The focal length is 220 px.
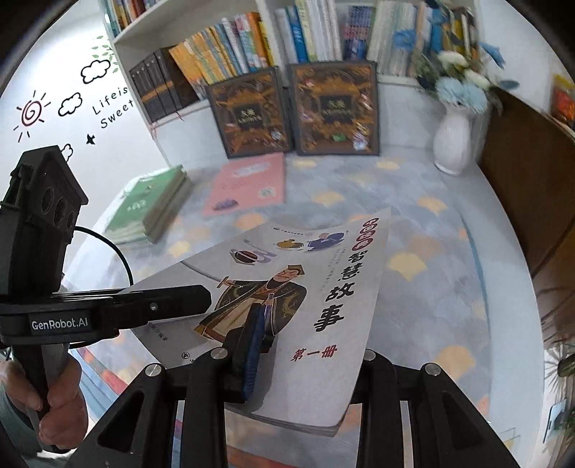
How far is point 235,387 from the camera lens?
65mm

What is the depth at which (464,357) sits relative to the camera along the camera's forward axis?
18.0cm

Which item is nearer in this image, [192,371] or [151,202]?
[192,371]

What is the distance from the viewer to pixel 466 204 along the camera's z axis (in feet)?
1.041

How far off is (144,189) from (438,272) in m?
0.651

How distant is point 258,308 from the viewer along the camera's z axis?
0.113 metres

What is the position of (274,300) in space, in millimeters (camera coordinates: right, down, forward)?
(-10, 29, 141)

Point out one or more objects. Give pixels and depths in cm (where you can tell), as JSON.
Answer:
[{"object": "patterned tablecloth", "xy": [431, 252], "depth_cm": 27.4}, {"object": "bookcase", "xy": [252, 43]}]

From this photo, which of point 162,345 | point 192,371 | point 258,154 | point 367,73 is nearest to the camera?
point 192,371

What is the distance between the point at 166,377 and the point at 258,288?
10.0cm

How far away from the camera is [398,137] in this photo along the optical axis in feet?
1.503

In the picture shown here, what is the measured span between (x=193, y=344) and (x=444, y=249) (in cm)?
33.2

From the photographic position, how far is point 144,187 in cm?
48.0

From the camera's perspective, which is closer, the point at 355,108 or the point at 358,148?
the point at 355,108

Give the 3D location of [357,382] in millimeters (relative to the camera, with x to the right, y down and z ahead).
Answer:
(24, 45, 67)

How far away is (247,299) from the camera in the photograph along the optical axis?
0.488ft

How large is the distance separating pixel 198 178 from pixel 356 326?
590mm

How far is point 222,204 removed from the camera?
1.422 ft
